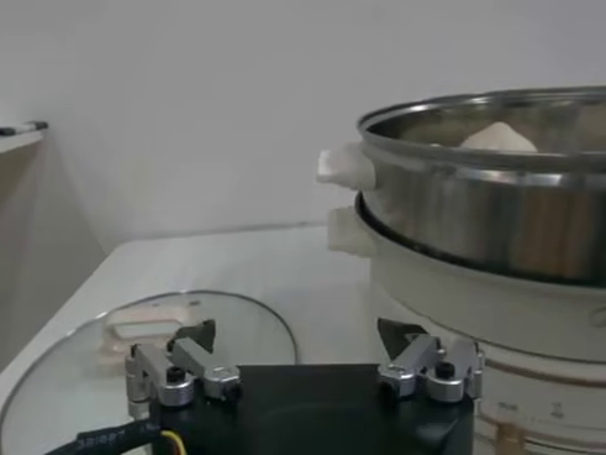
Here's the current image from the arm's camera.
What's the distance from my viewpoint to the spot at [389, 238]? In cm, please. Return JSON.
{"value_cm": 30.4}
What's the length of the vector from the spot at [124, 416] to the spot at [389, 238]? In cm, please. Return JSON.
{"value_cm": 27.7}
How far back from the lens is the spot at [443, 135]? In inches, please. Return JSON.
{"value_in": 17.4}
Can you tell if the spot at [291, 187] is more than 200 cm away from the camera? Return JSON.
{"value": false}
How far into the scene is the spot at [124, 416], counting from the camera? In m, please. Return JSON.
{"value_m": 0.347}
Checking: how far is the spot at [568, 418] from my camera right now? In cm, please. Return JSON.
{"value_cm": 26.5}
